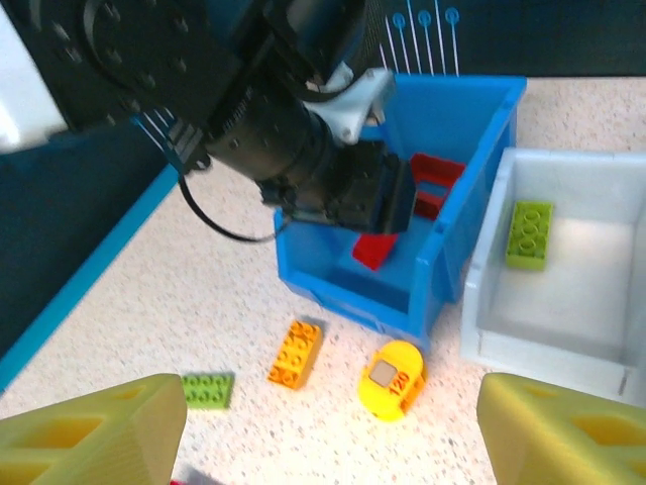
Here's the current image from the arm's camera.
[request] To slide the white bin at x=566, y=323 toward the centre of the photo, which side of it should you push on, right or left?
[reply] right
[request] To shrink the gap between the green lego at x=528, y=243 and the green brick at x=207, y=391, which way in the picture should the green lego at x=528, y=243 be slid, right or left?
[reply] left
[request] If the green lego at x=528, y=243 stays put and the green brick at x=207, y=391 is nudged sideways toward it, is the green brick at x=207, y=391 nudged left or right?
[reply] right
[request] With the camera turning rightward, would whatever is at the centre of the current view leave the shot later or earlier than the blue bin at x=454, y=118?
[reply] earlier
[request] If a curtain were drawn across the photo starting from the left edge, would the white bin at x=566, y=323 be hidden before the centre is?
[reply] no
